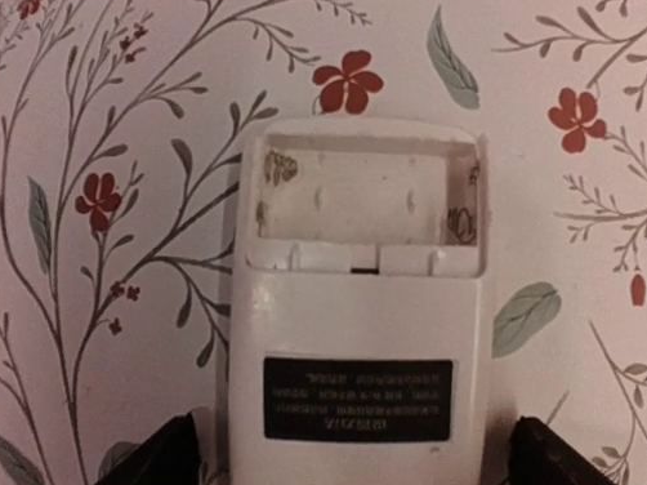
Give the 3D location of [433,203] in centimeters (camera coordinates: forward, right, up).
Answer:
(9.7, 2.5, 0.9)

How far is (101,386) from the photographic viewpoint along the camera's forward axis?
0.104 metres

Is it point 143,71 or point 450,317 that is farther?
point 143,71

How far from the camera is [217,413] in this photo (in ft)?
0.331

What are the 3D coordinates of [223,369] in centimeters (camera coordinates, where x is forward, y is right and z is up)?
(10.2, -2.4, -3.1)

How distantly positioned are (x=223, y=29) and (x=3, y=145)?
0.080 meters

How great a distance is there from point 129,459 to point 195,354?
0.033 meters

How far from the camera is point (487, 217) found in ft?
0.277

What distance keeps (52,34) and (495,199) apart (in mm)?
146

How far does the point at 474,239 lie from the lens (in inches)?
3.45

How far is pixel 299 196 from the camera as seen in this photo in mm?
99

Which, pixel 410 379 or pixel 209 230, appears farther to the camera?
pixel 209 230

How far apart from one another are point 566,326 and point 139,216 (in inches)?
4.39

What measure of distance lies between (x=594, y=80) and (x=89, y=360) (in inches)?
6.28

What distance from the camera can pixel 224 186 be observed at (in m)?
0.106

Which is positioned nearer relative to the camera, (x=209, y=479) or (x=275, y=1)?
(x=209, y=479)

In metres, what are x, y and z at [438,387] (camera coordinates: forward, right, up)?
(0.080, 0.022, -0.028)

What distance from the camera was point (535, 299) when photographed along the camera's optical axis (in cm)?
9.8

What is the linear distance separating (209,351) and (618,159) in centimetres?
11.8

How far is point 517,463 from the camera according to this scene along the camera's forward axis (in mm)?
72

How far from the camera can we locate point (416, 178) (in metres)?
0.098
